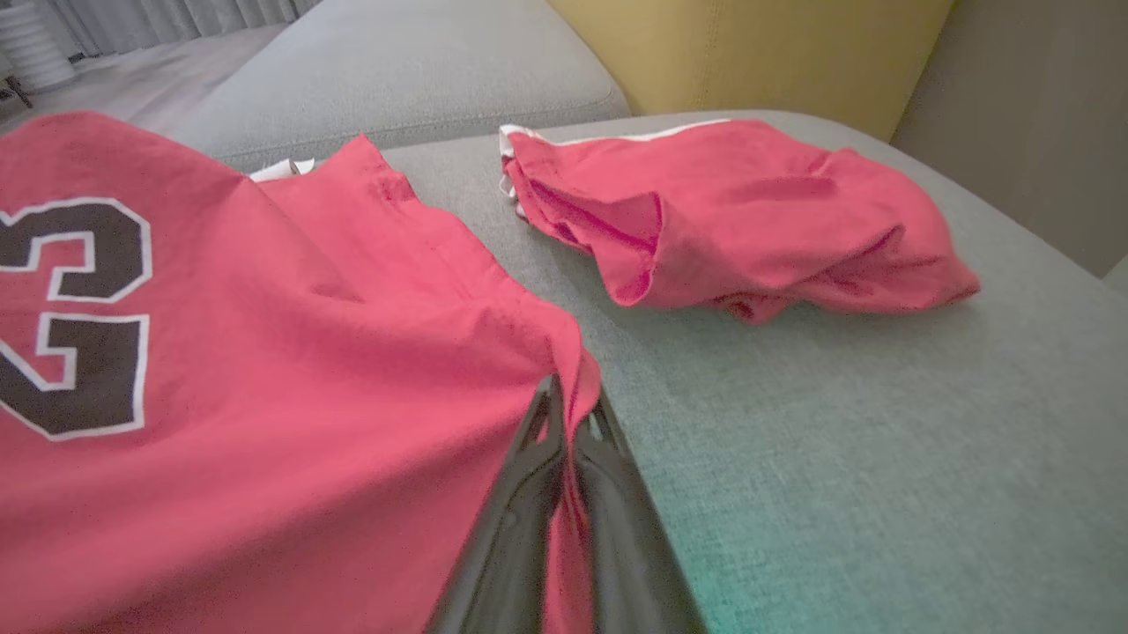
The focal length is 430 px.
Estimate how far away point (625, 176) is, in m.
0.185
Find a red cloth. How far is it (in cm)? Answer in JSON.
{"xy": [742, 221], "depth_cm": 14.9}
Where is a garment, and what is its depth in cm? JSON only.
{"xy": [256, 438], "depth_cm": 12.7}
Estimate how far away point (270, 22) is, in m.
2.642
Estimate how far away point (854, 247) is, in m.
0.140
